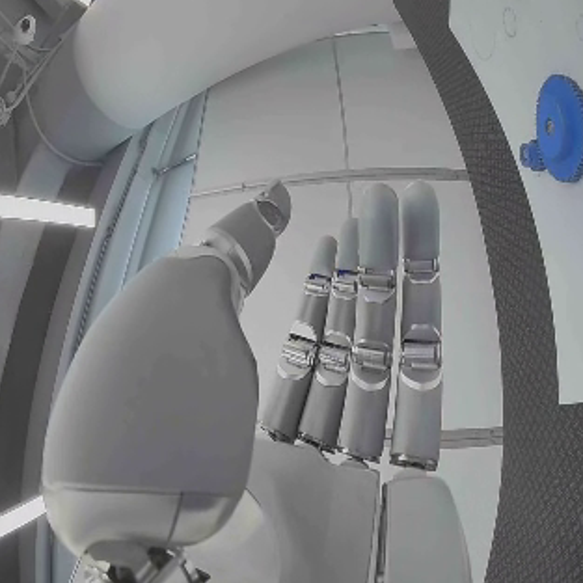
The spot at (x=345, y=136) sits 122.8 cm from the camera.
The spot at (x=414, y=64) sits 131.9 cm from the camera.
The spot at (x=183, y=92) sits 124.7 cm from the camera.
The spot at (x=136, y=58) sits 97.7 cm from the camera.
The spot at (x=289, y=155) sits 126.7 cm from the camera.
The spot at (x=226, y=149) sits 138.6 cm from the camera.
